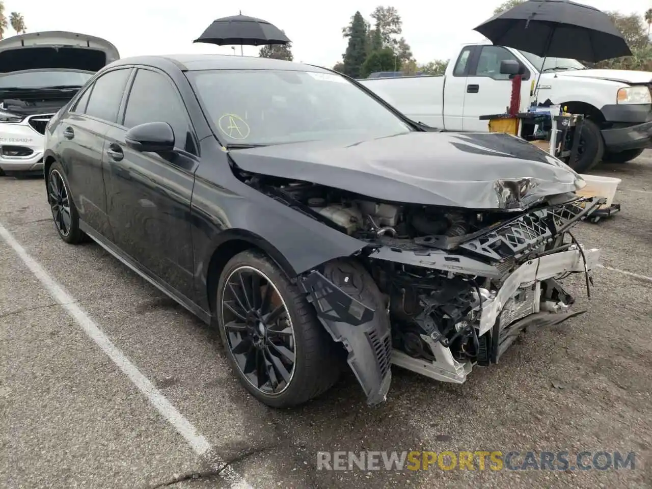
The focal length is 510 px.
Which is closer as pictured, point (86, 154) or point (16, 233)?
point (86, 154)

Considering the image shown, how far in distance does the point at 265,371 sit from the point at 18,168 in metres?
7.19

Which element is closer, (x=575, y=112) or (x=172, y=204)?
(x=172, y=204)

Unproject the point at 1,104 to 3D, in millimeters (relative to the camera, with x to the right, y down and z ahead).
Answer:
(-5216, -2254, 8117)

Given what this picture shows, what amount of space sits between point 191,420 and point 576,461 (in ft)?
5.76

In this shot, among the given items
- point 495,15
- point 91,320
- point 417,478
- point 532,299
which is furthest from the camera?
point 495,15

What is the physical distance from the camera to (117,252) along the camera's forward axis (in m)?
3.79

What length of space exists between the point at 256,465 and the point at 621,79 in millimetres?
7847

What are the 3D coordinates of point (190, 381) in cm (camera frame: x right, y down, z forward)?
(-74, 75, 275)

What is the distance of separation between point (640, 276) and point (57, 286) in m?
4.71

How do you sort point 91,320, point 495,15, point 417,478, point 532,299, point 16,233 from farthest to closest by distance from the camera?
point 495,15 → point 16,233 → point 91,320 → point 532,299 → point 417,478

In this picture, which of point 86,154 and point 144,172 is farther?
point 86,154

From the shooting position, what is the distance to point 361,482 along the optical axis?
208cm

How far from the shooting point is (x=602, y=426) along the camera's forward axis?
2.39 m

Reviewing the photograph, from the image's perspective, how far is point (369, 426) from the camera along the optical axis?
2.40 meters

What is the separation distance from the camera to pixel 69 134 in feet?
14.3

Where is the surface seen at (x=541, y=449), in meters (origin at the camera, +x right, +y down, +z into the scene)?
(0.96, 0.92, 2.26)

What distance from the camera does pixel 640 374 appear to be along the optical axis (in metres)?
2.80

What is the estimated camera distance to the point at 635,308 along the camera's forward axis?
358cm

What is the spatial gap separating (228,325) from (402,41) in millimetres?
78764

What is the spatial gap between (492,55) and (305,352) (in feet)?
25.7

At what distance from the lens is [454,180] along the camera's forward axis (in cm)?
219

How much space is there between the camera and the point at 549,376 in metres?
2.78
